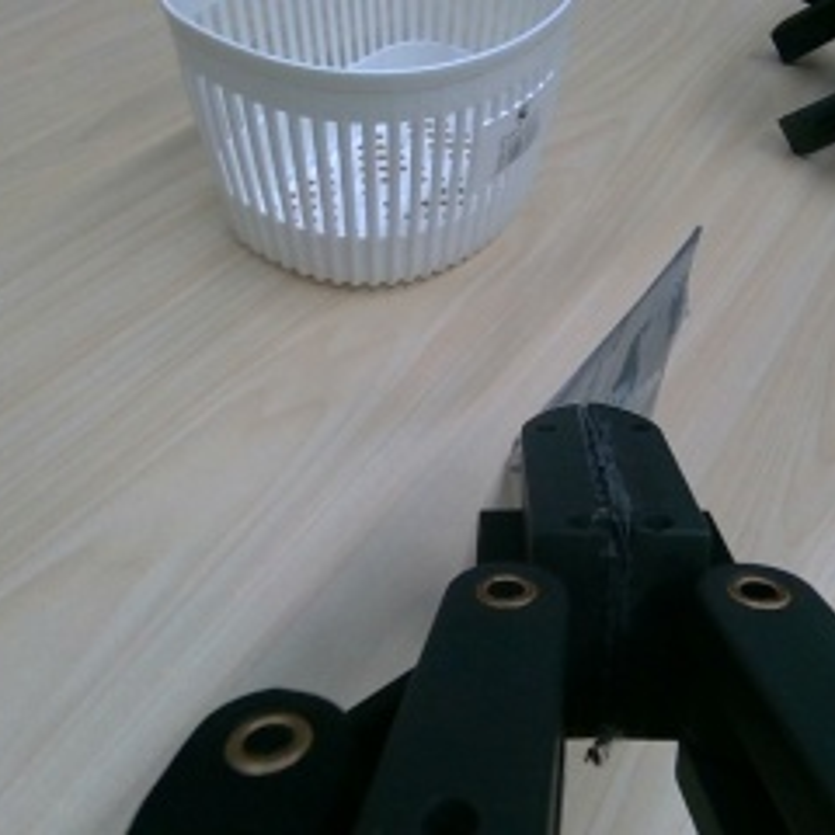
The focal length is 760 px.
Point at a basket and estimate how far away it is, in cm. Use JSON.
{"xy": [374, 102], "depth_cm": 23.5}
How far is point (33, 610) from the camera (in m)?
0.224
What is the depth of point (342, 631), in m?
0.233
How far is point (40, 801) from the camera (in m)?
0.197
